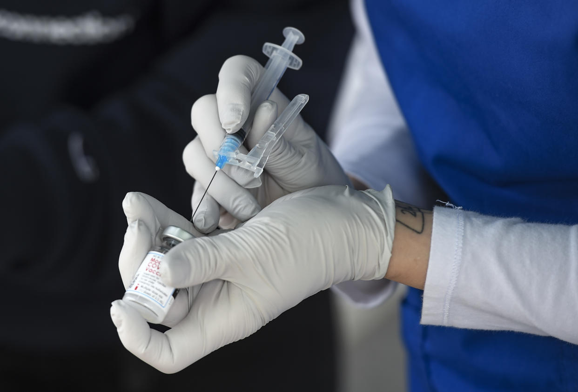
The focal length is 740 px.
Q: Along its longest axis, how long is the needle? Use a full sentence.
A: The length of the needle is about 3.0cm.
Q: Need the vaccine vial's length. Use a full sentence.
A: The longest measurement of the vaccine vial is around 4.2cm.
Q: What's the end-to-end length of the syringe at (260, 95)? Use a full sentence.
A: The estimated length of the syringe at (260, 95) is 11.5cm.
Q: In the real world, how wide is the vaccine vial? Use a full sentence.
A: The estimated width of the vaccine vial is 2.0cm.
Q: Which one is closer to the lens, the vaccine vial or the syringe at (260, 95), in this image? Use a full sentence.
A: Looking at the vaccine vial and the syringe at (260, 95), what sits nearer the lens is the vaccine vial.
